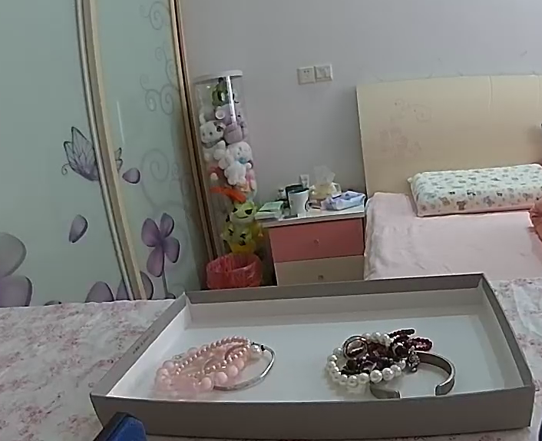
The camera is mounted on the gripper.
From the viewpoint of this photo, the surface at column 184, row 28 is two hundred forty centimetres away.
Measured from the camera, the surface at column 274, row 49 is two hundred thirty-three centimetres away.
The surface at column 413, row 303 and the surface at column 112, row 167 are one hundred fifty centimetres apart.
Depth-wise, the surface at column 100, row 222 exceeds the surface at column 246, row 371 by one hundred twenty-eight centimetres.
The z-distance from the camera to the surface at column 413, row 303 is forty-six centimetres.
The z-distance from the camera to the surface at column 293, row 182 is two hundred forty-six centimetres.
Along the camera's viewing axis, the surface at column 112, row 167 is one hundred seventy-two centimetres out.
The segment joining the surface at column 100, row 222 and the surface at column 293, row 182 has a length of one hundred ten centimetres.
